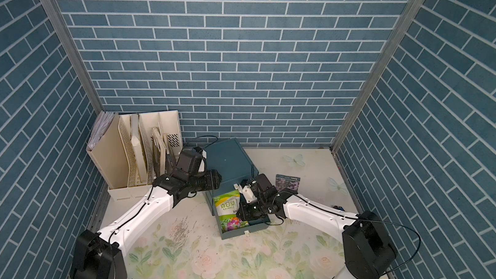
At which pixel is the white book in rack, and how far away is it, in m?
(136, 139), 0.889 m
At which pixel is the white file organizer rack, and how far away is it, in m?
(155, 143), 0.961 m
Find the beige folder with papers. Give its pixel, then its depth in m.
(107, 149), 0.968 m
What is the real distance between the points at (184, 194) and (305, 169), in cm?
76.5
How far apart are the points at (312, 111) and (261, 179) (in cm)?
58.7
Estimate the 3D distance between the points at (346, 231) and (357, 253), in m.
0.04
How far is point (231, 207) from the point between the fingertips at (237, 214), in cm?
3.4
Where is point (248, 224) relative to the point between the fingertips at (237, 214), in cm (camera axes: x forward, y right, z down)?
-3.3, 3.9, 2.9
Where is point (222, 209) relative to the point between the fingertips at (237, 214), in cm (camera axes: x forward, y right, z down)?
0.7, -5.9, -2.0
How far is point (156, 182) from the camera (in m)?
0.58
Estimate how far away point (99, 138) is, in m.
0.83
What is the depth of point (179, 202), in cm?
61.5
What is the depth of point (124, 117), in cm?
98.8
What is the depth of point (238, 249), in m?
0.89
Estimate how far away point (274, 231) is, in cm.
94.2
